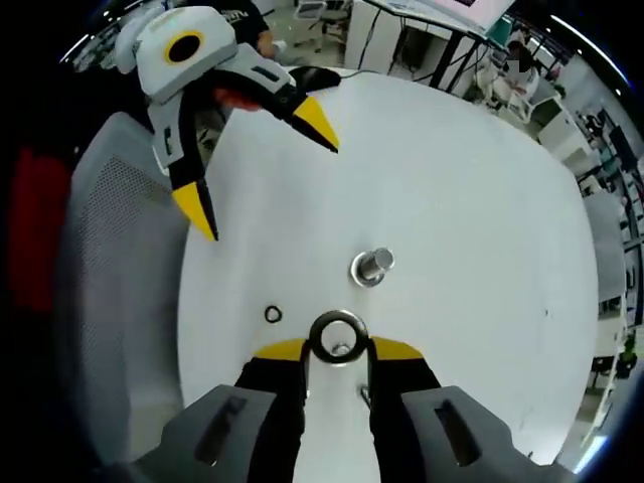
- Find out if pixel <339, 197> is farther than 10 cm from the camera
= Yes.
